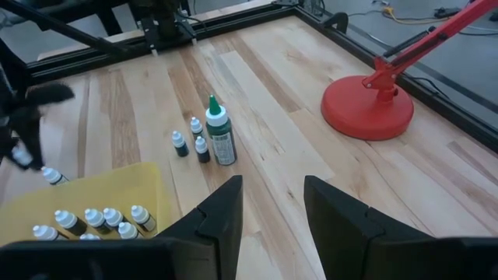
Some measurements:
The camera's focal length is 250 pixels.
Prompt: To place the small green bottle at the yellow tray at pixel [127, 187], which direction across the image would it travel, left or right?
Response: Left

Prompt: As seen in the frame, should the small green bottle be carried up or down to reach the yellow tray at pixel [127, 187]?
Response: Down

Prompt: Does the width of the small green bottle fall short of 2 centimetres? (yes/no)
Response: No

